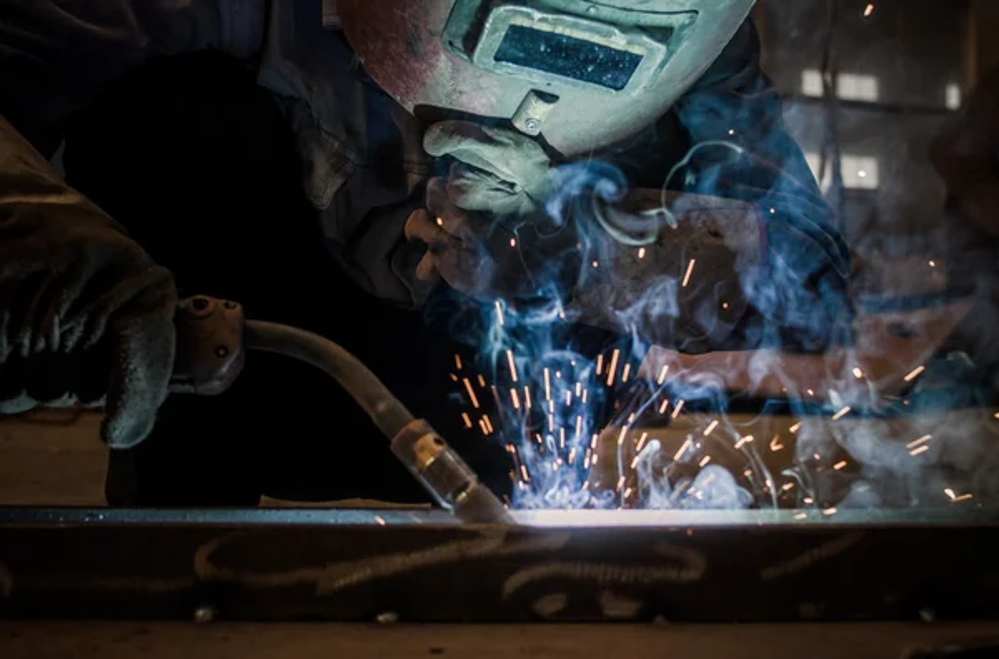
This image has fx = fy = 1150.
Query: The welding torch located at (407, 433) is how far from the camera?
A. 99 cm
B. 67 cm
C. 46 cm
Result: B
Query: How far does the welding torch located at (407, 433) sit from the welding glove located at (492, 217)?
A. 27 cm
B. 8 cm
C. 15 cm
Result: A
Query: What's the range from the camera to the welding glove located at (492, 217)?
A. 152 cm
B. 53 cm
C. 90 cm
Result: C
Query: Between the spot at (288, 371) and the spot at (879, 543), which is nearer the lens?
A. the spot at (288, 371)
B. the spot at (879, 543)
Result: B
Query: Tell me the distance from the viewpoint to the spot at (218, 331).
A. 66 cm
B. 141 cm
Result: A
